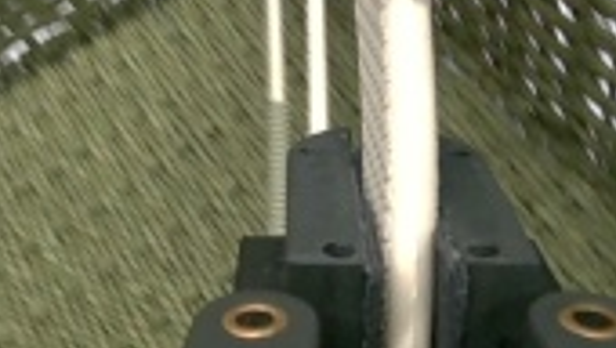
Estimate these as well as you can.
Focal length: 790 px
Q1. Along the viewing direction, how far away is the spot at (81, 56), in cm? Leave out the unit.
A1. 31.7

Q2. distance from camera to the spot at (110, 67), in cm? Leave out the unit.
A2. 31.2

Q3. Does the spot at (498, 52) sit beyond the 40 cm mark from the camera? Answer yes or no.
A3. No.

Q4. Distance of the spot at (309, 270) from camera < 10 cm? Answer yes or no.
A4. Yes.

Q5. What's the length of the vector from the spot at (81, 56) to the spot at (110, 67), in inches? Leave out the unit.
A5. 0.6

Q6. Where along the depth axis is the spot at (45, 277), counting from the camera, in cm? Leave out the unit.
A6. 26.6

